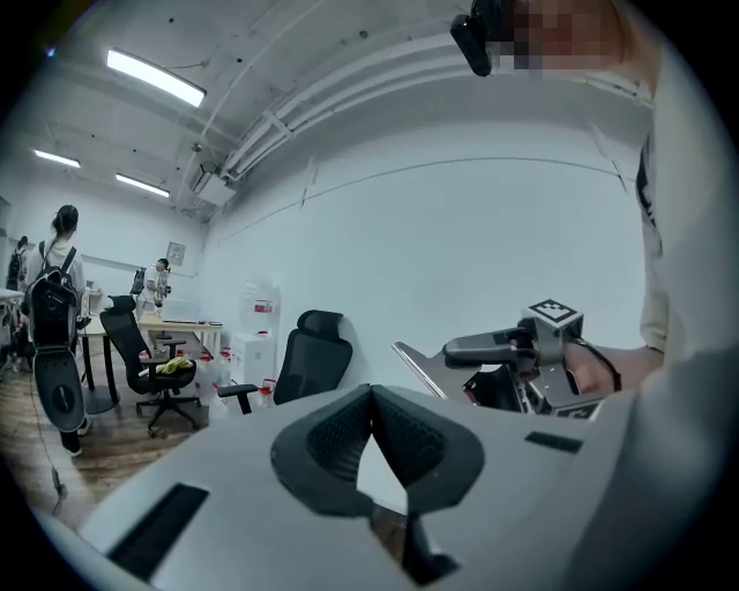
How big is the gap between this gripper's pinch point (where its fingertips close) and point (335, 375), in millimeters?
985

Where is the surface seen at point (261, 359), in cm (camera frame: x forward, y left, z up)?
(137.6, 97.7, -56.8)

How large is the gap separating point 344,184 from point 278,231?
3.031 ft

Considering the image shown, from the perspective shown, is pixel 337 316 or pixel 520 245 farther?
pixel 337 316

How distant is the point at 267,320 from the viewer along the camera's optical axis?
1492 millimetres

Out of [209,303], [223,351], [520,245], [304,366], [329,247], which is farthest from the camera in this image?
[209,303]

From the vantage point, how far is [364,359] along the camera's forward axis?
42.52 inches

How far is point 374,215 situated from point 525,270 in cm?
100.0

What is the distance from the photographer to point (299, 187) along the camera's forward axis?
1.71 m

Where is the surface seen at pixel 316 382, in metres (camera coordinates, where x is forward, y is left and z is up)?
(1.004, 0.333, -0.540)

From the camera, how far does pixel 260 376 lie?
134.5 centimetres

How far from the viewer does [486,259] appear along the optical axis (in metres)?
0.81

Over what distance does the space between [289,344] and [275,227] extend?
1.40 meters

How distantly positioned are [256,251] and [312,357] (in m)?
1.69

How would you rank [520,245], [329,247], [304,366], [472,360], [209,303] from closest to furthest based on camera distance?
[472,360] → [520,245] → [304,366] → [329,247] → [209,303]

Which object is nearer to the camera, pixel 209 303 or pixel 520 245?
pixel 520 245

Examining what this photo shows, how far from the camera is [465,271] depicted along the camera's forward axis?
86.0 cm

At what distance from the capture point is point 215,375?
153.4cm

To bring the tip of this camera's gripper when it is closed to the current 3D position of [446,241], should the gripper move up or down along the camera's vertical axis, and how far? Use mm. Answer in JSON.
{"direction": "up", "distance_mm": 368}

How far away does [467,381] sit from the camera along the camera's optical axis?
194 millimetres

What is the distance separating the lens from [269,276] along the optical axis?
67.61 inches

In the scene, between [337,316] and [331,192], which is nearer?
[337,316]

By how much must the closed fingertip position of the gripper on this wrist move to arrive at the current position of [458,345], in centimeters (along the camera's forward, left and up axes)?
(9.7, -10.7, -1.0)

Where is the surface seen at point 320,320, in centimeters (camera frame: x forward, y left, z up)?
(117.3, 34.3, -16.3)

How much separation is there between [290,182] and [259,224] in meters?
0.71

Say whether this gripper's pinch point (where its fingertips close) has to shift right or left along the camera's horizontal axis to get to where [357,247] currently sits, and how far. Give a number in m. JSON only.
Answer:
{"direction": "left", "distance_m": 0.098}

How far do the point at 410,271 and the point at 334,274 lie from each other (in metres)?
0.58
